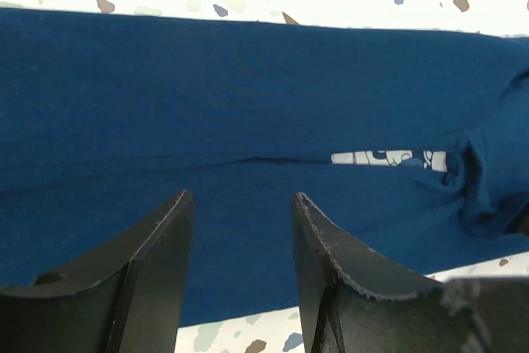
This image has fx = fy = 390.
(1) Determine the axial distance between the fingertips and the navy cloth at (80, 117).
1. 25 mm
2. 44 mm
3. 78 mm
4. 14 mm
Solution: 3
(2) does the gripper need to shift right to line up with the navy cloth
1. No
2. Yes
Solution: 1
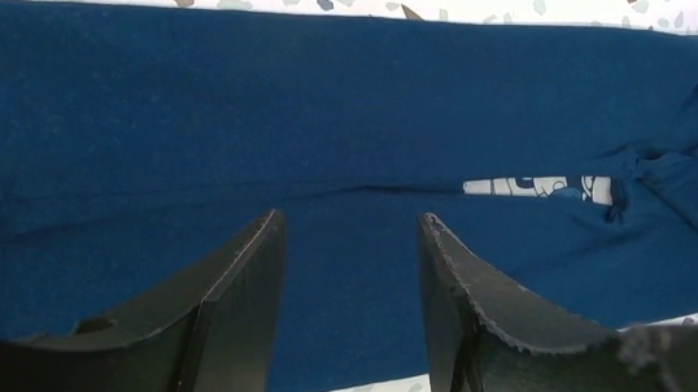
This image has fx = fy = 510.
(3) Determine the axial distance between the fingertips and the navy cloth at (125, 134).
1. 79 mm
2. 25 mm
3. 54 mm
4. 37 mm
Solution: 1
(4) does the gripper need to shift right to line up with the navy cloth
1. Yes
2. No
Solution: 2
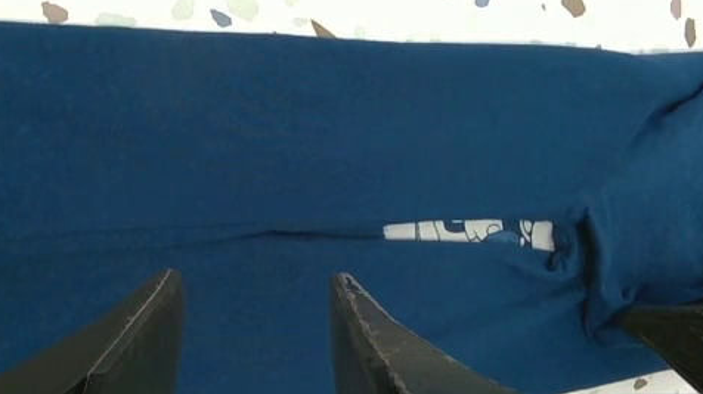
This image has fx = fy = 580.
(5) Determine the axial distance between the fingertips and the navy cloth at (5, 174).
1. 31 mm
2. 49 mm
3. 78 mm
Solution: 3
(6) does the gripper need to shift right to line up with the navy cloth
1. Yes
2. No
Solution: 2
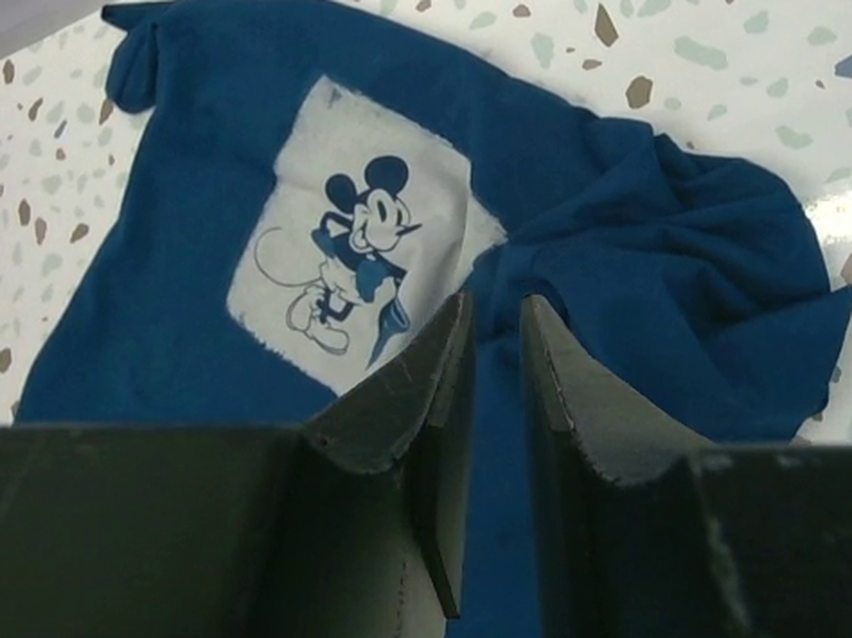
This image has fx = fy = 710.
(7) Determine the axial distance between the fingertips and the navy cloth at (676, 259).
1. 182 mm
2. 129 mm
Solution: 2
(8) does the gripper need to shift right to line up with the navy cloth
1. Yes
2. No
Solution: 1
